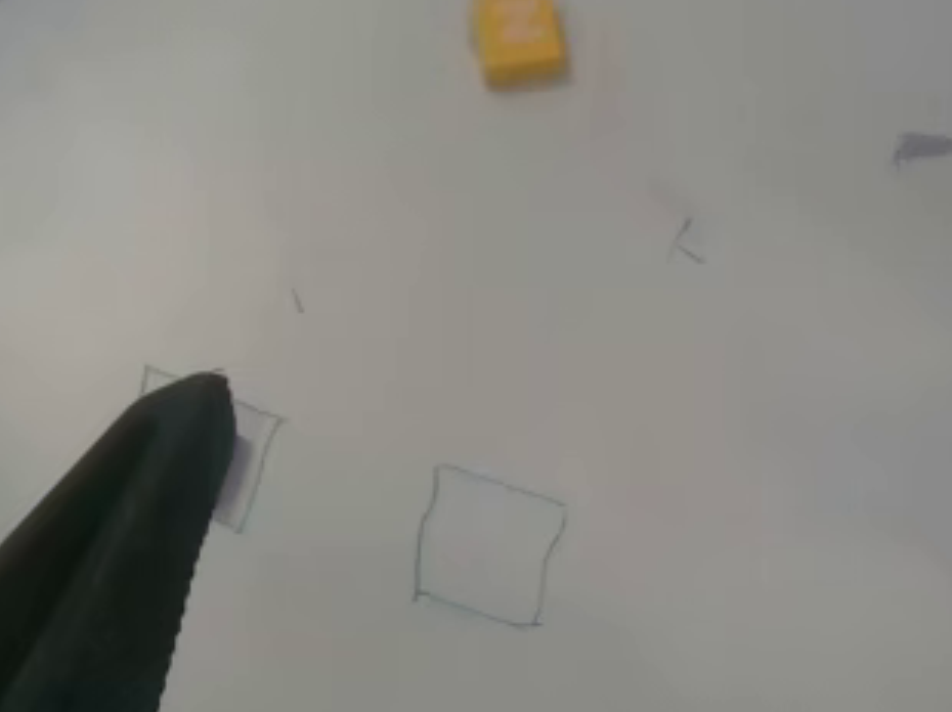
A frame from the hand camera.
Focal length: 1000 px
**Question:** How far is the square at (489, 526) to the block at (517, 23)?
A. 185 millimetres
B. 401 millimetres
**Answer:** A.

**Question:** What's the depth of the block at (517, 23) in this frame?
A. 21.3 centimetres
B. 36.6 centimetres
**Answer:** B.

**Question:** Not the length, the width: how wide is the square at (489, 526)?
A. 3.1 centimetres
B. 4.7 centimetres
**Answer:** B.

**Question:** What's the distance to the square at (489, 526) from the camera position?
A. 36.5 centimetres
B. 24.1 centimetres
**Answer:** A.

